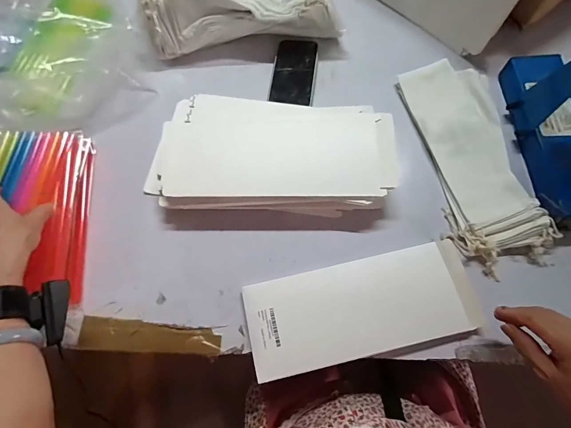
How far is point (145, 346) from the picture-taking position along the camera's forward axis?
45.1 centimetres

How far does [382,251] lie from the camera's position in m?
0.494

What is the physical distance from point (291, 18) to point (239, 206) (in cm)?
34.4

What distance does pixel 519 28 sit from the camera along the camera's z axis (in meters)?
0.620

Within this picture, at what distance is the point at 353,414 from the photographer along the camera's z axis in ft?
1.373

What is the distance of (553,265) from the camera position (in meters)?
0.473

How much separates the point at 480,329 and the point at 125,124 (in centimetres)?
63.2

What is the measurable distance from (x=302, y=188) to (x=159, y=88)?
334 mm

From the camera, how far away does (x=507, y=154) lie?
1.735ft

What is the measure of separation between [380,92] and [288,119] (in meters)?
0.186

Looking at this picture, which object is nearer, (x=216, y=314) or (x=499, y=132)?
(x=216, y=314)

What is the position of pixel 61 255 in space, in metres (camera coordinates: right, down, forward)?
(-0.316, 0.059, 0.471)

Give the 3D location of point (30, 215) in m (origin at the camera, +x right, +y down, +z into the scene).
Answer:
(-0.316, 0.002, 0.413)

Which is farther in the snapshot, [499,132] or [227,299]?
[499,132]

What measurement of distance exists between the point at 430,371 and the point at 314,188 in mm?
351

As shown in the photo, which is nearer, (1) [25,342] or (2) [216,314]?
(1) [25,342]

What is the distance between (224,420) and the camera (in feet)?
3.440

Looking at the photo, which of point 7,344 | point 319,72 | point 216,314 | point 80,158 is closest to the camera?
point 7,344

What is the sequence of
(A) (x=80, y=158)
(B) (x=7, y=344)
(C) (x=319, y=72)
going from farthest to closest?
(C) (x=319, y=72)
(A) (x=80, y=158)
(B) (x=7, y=344)

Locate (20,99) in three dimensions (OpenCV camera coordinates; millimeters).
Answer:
(-432, -187, 543)

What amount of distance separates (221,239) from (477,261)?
371 millimetres

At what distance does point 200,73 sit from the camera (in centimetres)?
62.1

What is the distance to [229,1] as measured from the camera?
1.877ft
